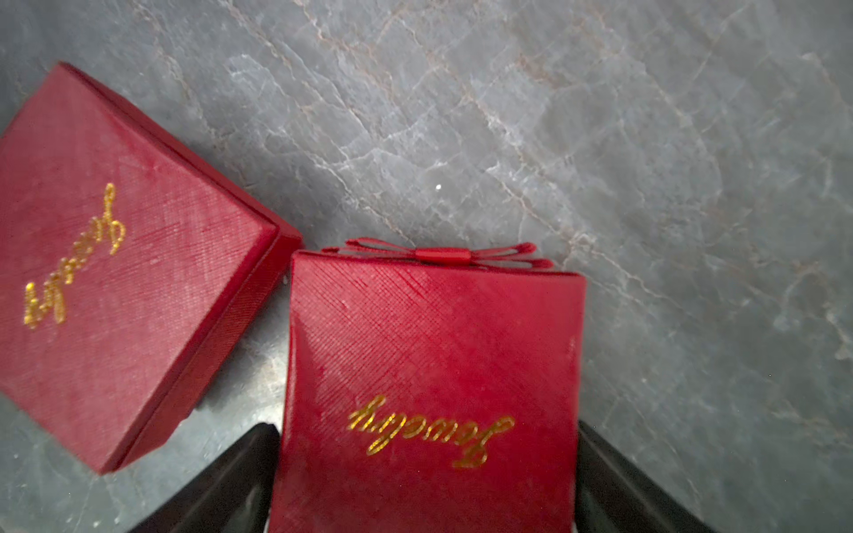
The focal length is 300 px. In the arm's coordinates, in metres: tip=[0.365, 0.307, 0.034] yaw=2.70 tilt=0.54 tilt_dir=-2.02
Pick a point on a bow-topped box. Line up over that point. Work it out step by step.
Bow-topped box: at (431, 434)
Where the gripper would land: (419, 435)
Gap right in the image: about 0.003 m
Gap up in the image: about 0.008 m
Image right, in the arm's axes = (cos(yaw), sin(yaw)) = (cos(2.70), sin(2.70)) = (-0.904, 0.427)
Image up, in the arm's axes = (-sin(yaw), cos(yaw)) = (-0.427, -0.904)
Move = gap right * image right + gap up * image up = 0.003 * (-0.904, 0.427) + 0.008 * (-0.427, -0.904) = (-0.006, -0.006) m
Target = tip + move = (0.365, 0.307) + (-0.006, -0.006) = (0.359, 0.301) m
Length of the move = sqrt((-0.006)^2 + (-0.006)^2) = 0.008 m
Lined up before moving (within 0.02 m)? 0.008 < 0.02, so yes
